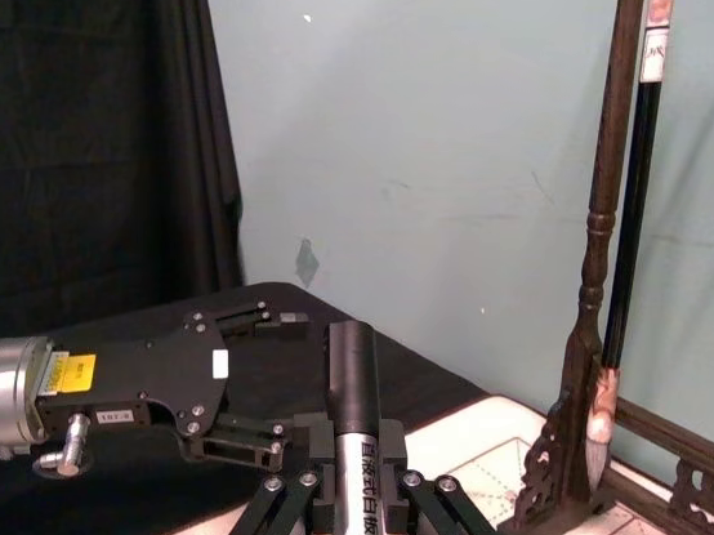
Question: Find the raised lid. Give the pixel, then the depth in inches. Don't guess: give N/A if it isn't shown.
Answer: N/A

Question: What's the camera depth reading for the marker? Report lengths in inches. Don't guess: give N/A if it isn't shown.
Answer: Looks like 6.5 inches.

